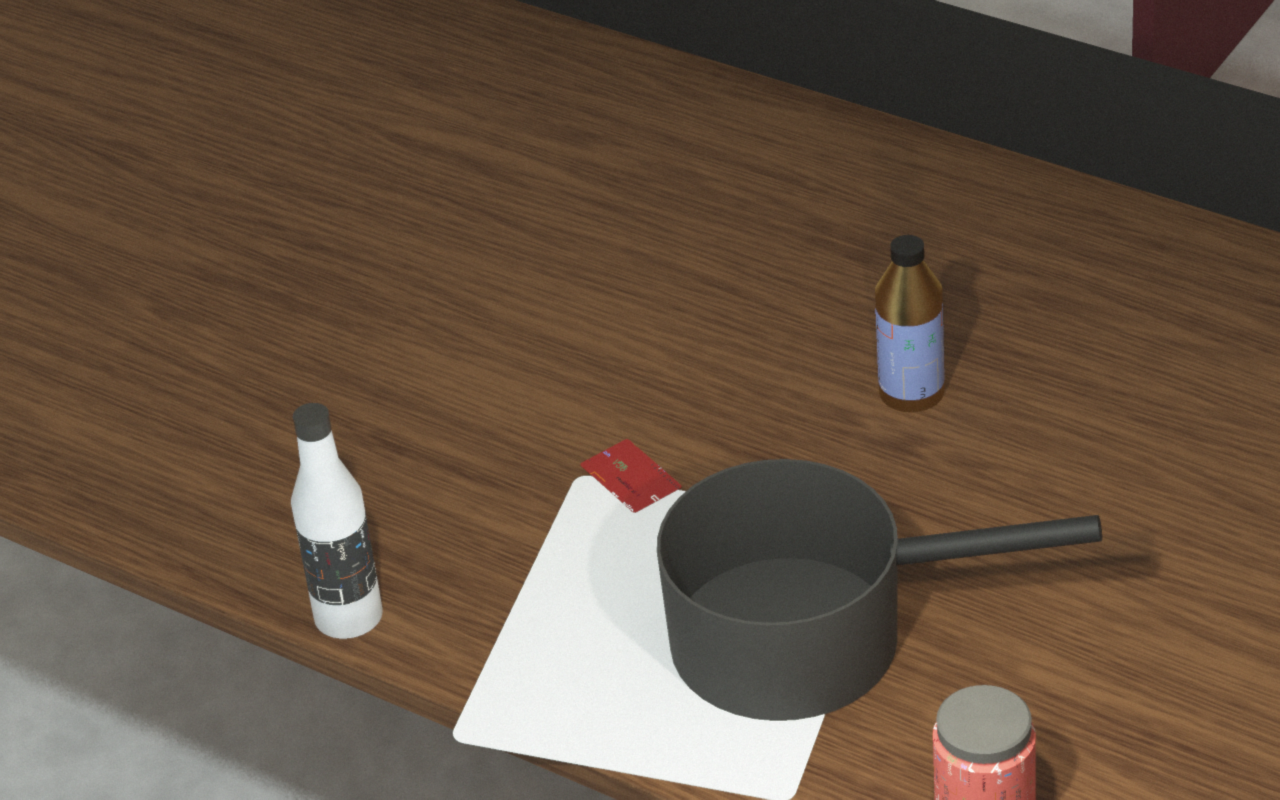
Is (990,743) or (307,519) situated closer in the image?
(990,743)

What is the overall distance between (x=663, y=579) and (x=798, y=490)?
17.0 centimetres

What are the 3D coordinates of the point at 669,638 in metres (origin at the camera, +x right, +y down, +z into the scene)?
(0.025, 0.201, 2.806)

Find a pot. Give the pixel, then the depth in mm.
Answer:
(800,570), 2887 mm

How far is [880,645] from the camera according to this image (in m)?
2.760

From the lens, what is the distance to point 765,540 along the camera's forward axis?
9.470 ft

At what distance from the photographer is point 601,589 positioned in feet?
9.496

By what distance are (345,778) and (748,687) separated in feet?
3.614

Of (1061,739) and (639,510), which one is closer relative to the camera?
(1061,739)

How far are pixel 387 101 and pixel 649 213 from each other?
350mm

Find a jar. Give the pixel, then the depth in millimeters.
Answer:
(984,746), 2567 millimeters

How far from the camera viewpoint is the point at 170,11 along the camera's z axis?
3632mm

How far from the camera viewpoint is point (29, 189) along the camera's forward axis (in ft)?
11.170

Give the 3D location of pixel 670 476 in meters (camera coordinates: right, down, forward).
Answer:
(0.027, 0.069, 2.997)

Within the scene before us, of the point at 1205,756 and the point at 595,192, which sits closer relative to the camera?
the point at 1205,756

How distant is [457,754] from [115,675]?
437 millimetres

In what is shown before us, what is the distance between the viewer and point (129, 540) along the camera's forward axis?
9.813ft

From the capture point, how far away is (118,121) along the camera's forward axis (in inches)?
137.14

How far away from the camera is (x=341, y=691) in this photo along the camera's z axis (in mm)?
3843
